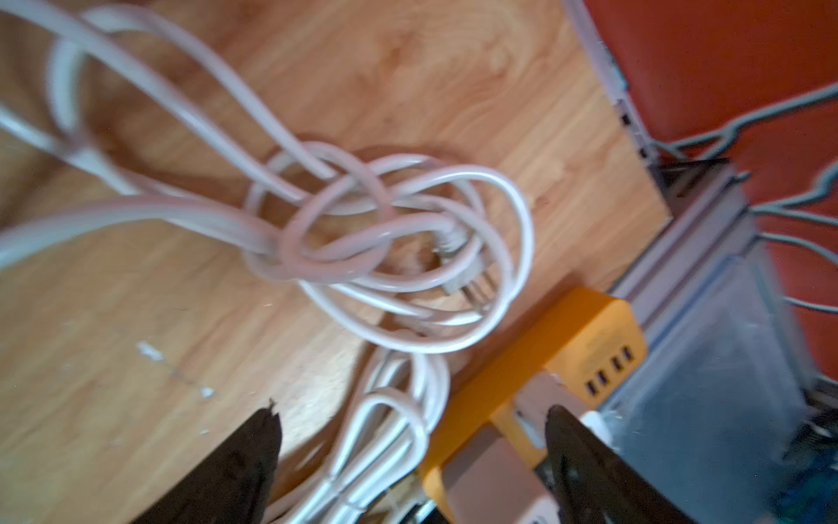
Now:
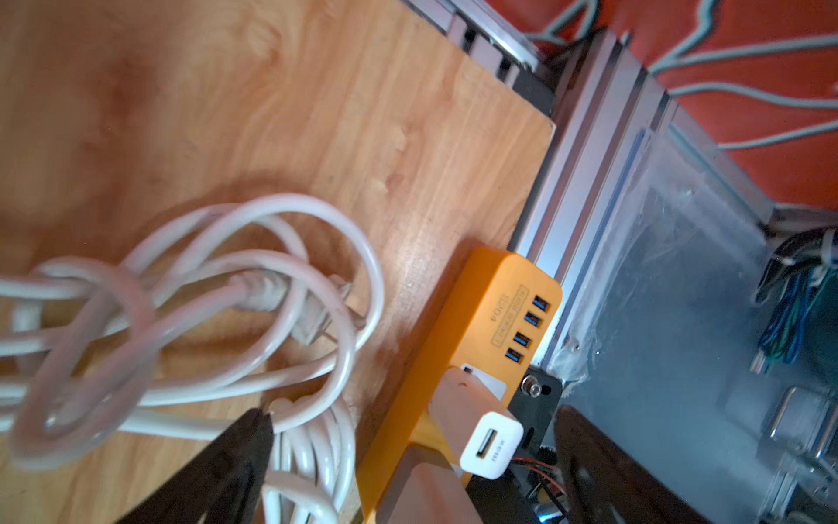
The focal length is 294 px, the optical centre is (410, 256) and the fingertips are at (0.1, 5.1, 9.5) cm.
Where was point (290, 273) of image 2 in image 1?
[477, 228]
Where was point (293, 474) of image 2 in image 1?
[400, 390]
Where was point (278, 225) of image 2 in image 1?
[472, 191]
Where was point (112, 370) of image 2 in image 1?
[363, 238]
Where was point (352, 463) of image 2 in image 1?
[440, 410]
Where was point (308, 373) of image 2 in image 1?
[438, 319]
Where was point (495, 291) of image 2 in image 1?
[598, 323]
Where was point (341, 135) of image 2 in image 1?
[520, 149]
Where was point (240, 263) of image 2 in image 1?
[442, 205]
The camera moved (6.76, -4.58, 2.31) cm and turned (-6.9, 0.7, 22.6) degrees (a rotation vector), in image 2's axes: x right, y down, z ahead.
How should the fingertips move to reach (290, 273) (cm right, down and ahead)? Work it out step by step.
Match in image 1: (477, 228)
Lens distortion: small
Without the rotation = (477, 228) rotated by (6.9, -0.7, -22.6) degrees = (452, 169)
Parallax in x = 452 - 290 = 162 px
Pixels from centre = 452 - 410 = 42 px
Depth = (focal length * move right - pixels from centre * move ahead) / parallax = (294 * 6.76 - 42 * 2.31) / 162 = (1987.44 - 97.02) / 162 = 1890.42 / 162 = 11.7 cm
Right of the camera = (x - centre x) * depth / focal length = (290 - 410) * 11.7 / 294 = -4.8 cm
Down from the camera = (y - centre y) * depth / focal length = (273 - 256) * 11.7 / 294 = 0.7 cm
From the fingertips = (right, down, depth) - fingertips = (-4.8, 0.7, 11.7) - (0.1, 5.1, 9.5) = (-4.9, -4.4, 2.2) cm
If I closed now, would that point be between the fingertips? no
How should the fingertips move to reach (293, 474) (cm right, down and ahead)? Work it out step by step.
Match in image 1: (400, 390)
Lens distortion: small
Without the rotation = (400, 390) rotated by (6.9, -0.7, -22.6) degrees = (440, 345)
Parallax in x = 440 - 293 = 147 px
Pixels from centre = 440 - 410 = 30 px
Depth = (focal length * move right - pixels from centre * move ahead) / parallax = (294 * 6.76 - 30 * 2.31) / 147 = (1987.44 - 69.3) / 147 = 1918.14 / 147 = 13.0 cm
Right of the camera ≈ -5.2 cm
Down from the camera ≈ 9.0 cm
From the fingertips = (right, down, depth) - fingertips = (-5.2, 9.0, 13.0) - (0.1, 5.1, 9.5) = (-5.3, 3.9, 3.5) cm
If I closed now, would that point be between the fingertips? no
